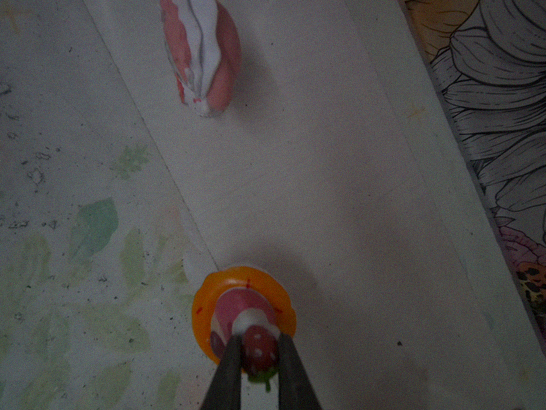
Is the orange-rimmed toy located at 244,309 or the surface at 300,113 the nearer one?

the orange-rimmed toy located at 244,309

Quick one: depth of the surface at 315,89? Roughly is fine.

roughly 19cm

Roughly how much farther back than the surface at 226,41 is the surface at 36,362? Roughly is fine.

roughly 4cm

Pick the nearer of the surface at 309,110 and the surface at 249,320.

the surface at 249,320

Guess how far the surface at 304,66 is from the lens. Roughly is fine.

roughly 19cm

